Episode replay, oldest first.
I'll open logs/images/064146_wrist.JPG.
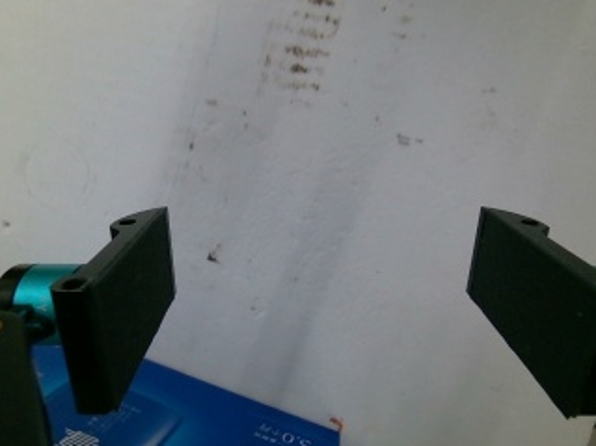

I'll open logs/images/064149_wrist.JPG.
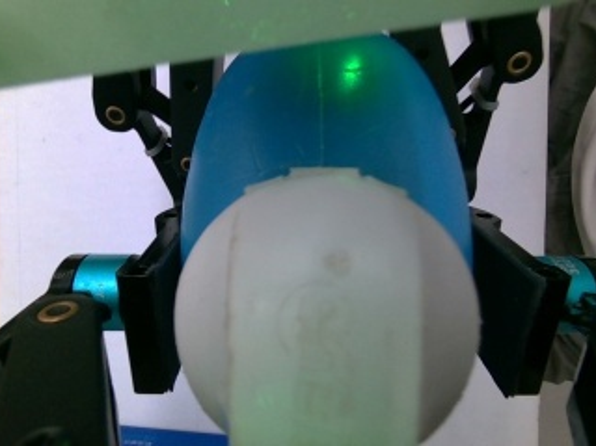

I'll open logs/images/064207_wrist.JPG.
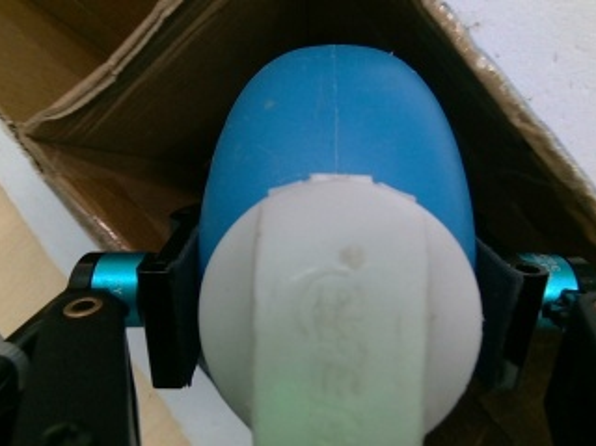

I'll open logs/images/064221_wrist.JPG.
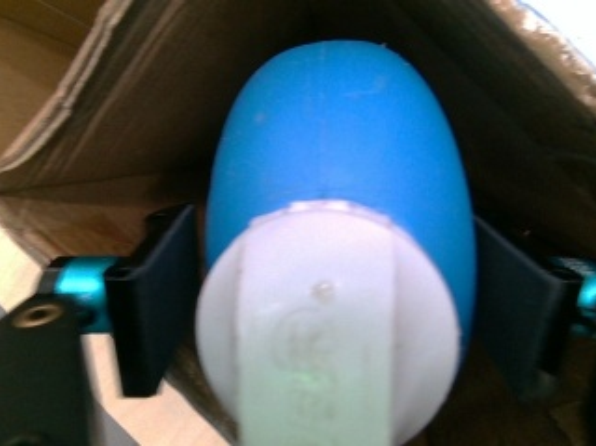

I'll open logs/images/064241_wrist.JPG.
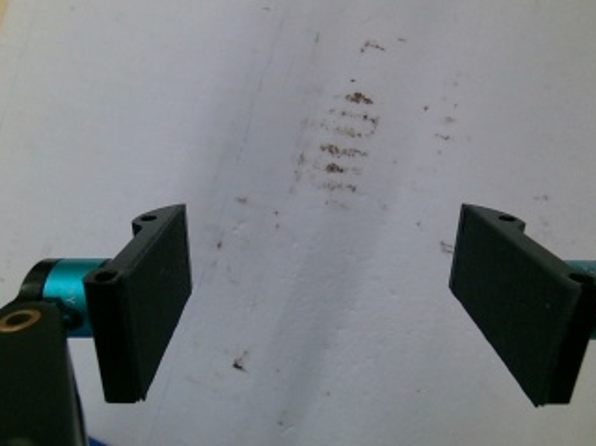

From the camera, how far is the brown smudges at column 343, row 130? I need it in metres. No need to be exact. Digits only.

0.25

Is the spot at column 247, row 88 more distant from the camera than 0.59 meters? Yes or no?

No

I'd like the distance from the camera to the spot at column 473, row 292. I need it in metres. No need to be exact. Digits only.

0.11

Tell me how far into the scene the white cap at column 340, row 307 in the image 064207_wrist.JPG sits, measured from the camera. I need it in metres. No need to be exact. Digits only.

0.06

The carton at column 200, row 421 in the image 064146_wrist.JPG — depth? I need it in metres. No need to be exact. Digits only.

0.23

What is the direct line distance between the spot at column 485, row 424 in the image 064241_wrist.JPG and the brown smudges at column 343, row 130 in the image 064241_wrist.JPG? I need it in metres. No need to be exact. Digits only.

0.19

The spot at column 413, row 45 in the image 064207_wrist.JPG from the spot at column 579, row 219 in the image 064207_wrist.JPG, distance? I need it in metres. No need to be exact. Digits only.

0.05

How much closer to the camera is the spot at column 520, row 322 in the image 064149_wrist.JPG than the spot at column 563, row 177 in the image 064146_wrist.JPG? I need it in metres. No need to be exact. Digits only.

0.17

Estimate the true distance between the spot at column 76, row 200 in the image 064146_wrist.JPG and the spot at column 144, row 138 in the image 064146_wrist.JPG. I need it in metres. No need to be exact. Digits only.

0.07

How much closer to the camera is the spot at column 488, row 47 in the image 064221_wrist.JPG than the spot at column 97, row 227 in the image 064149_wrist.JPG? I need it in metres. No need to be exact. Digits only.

0.30

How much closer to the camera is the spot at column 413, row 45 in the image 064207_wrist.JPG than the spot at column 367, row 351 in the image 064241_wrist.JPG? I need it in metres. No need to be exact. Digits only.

0.15

